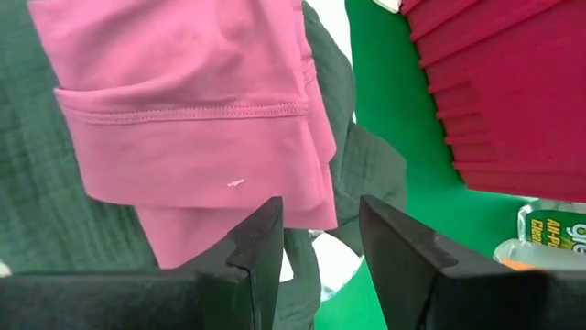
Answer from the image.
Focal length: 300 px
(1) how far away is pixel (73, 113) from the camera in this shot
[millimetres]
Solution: 121 mm.
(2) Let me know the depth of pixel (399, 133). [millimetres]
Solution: 346 mm.
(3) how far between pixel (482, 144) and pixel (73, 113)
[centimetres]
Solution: 34.8 cm.
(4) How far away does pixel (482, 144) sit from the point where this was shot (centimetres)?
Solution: 31.0 cm.
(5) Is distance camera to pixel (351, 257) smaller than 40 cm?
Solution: Yes.
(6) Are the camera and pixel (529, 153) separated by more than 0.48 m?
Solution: No.
